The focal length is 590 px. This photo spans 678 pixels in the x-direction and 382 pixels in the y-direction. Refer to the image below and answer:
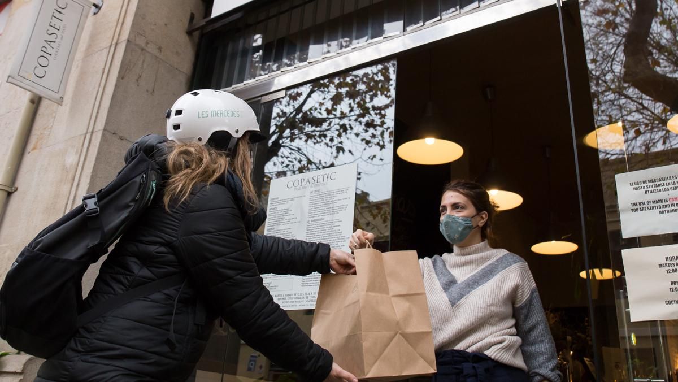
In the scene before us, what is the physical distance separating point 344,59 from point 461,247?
6.14 feet

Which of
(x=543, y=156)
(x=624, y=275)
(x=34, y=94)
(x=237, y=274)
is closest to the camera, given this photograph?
(x=237, y=274)

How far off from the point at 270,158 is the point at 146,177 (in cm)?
271

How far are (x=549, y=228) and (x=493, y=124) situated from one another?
226 cm

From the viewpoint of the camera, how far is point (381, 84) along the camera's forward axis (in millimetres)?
4227

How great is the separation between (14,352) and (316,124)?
2.88 metres

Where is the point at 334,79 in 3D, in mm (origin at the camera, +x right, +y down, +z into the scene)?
(-37, -852, 4500)

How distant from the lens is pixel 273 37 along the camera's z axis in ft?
16.3

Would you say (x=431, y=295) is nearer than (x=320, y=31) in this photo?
Yes

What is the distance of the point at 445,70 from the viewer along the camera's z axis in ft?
21.3

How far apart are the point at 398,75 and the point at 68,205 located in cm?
343

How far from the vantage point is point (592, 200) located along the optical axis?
113 inches

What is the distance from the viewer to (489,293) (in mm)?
2822

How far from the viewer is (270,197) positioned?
4.40m

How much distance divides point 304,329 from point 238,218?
1.92 m

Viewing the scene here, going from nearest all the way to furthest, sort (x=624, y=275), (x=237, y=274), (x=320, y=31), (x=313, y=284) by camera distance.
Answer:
1. (x=237, y=274)
2. (x=624, y=275)
3. (x=313, y=284)
4. (x=320, y=31)

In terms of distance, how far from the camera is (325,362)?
2.07 meters

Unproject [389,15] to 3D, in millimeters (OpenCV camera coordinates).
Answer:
(360, -1263, 4219)

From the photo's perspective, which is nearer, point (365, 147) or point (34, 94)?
point (365, 147)

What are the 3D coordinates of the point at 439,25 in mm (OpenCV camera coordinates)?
(657, -1083, 3842)

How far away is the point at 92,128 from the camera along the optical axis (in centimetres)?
479

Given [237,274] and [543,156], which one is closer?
[237,274]

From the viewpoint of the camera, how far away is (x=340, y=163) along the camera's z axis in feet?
13.6
